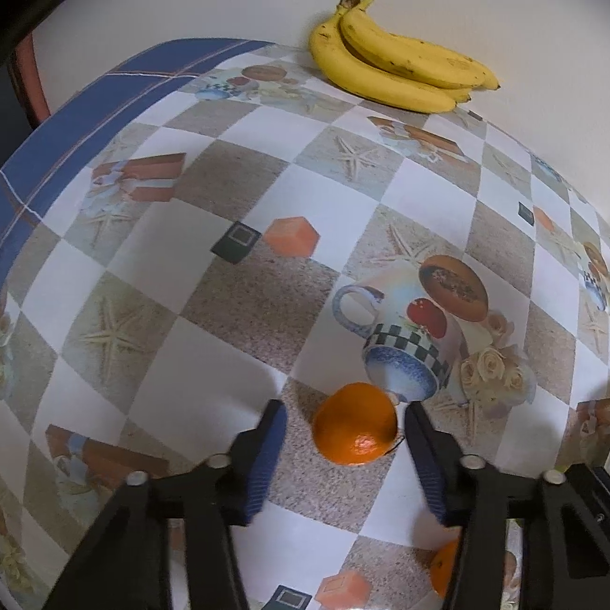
**Which one is closer to the lens, the orange or the checked tablecloth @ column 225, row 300, in this image?
[a] the orange [b] the checked tablecloth**
[a] the orange

**Edge to edge, how wide is the orange?
[a] 2.5 inches [b] 1.4 inches [c] 4.4 inches**
[b] 1.4 inches

**Judging from the image, how far is the orange @ column 354, row 431 from the checked tablecloth?
[a] 1.7 inches [b] 0.8 inches [c] 3.6 inches**
[c] 3.6 inches

